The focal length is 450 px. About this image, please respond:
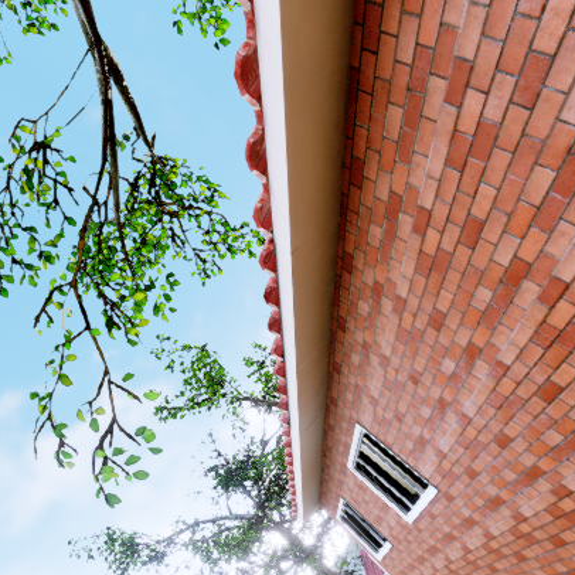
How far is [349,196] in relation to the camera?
3904mm

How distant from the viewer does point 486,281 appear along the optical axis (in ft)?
11.0

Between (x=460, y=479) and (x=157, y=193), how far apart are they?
693 centimetres

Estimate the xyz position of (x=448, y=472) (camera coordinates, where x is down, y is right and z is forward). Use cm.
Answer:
(227, 196, 537)

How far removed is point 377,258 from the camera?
4087 millimetres

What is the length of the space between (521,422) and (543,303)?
4.51 ft

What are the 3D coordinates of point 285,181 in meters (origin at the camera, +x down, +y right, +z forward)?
(-0.73, -0.02, 3.35)

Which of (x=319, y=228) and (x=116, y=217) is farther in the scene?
(x=116, y=217)

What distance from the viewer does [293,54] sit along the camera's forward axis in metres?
2.76

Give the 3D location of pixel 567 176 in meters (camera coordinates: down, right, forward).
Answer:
(-0.57, 1.48, 2.56)

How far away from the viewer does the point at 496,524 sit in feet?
17.2

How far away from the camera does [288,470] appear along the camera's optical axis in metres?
8.65

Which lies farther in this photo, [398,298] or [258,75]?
[398,298]

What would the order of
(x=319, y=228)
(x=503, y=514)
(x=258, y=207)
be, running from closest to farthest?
(x=258, y=207)
(x=319, y=228)
(x=503, y=514)

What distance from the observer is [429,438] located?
5.23 m

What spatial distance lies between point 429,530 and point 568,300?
217 inches

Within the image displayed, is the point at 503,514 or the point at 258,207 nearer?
the point at 258,207

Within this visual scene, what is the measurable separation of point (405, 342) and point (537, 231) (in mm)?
1887

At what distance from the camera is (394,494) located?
7.57 meters

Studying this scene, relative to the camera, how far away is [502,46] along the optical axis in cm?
246

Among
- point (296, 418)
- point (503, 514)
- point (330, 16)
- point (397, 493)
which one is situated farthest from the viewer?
point (397, 493)

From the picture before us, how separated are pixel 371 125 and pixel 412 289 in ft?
4.60

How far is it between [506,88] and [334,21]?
3.47 ft
